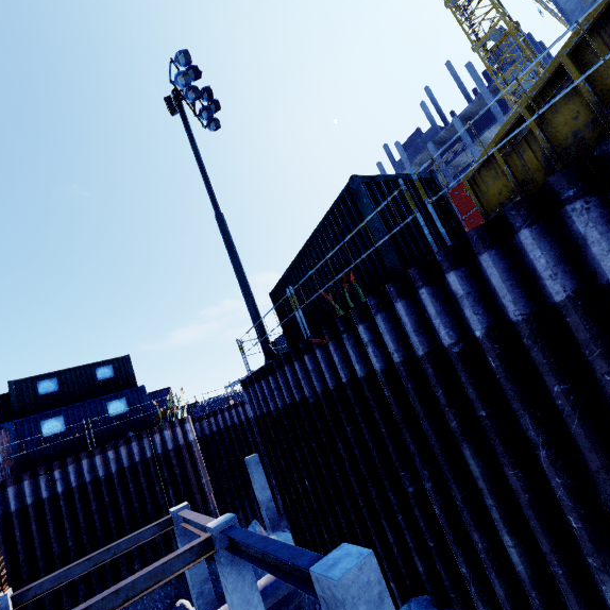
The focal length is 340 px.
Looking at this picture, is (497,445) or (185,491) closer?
(497,445)

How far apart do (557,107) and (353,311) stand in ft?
13.5

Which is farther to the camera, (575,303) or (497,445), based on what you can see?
(497,445)

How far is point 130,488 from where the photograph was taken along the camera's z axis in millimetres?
14806

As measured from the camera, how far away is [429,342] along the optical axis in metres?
5.24

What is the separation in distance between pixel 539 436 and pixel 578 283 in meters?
1.88

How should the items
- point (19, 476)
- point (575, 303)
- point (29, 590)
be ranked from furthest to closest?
point (19, 476)
point (29, 590)
point (575, 303)

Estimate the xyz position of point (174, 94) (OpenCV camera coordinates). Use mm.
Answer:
(-5064, -8162, 13442)

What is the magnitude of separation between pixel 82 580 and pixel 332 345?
14963mm

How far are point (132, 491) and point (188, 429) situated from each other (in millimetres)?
3472

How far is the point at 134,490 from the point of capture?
14889 mm

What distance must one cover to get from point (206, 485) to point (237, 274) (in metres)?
11.5

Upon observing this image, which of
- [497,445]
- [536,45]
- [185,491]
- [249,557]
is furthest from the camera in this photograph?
[536,45]

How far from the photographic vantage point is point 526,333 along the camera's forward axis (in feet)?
13.3

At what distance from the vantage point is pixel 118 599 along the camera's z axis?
21.3ft

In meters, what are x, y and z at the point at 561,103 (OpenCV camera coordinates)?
(3.48, -2.72, 4.78)

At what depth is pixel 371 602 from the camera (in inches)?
150

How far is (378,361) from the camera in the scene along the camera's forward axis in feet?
19.8

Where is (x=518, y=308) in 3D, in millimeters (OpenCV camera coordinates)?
(2542, 51, 4106)

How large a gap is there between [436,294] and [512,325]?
109cm

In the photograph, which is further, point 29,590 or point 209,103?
point 209,103

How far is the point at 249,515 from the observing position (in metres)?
20.3

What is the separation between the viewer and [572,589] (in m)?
4.07
